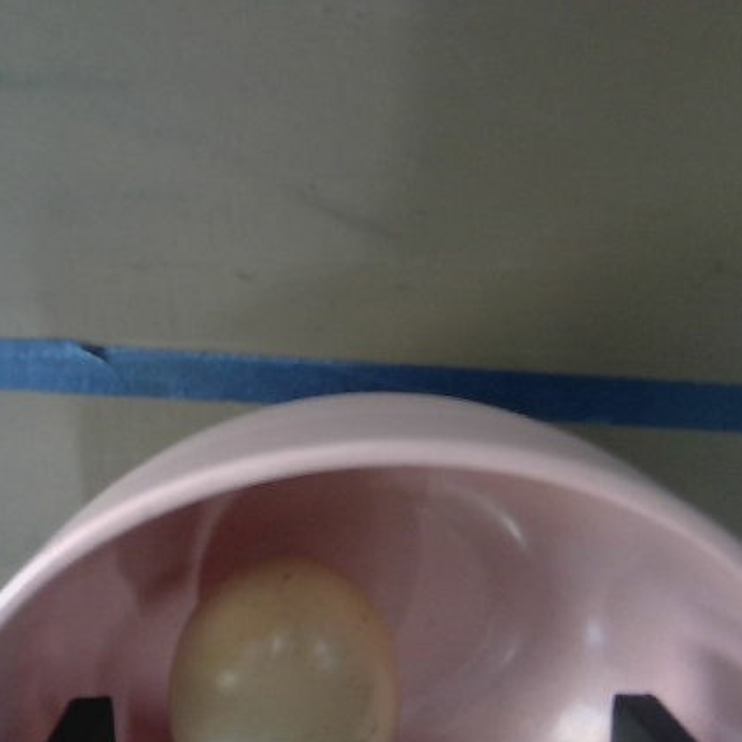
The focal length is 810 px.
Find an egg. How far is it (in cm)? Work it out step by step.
Pixel: (283, 684)
Opposite edges: (169, 700), (398, 700)
Size in the image = 398 - 169 = 229 px
True size ≈ 4.1 cm
Distance = focal length × true size / size in the image = 810 × 4.1 / 229 = 14.5 cm
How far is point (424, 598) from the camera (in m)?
0.159
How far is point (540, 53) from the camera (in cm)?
12.5
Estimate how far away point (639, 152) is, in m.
0.131
